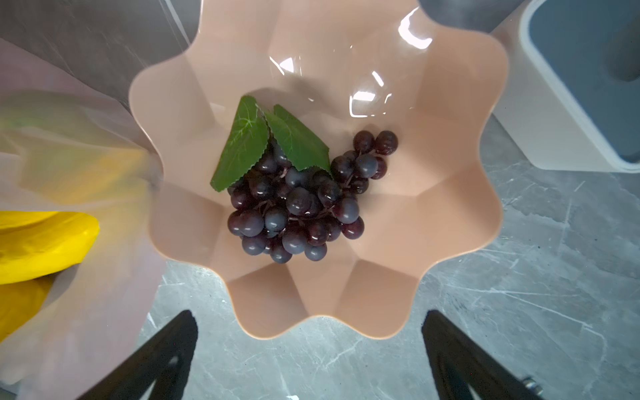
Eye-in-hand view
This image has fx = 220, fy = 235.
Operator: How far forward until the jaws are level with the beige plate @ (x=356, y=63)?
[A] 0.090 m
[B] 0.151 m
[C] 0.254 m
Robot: [B]
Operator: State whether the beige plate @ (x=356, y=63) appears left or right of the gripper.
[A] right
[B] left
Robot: [A]
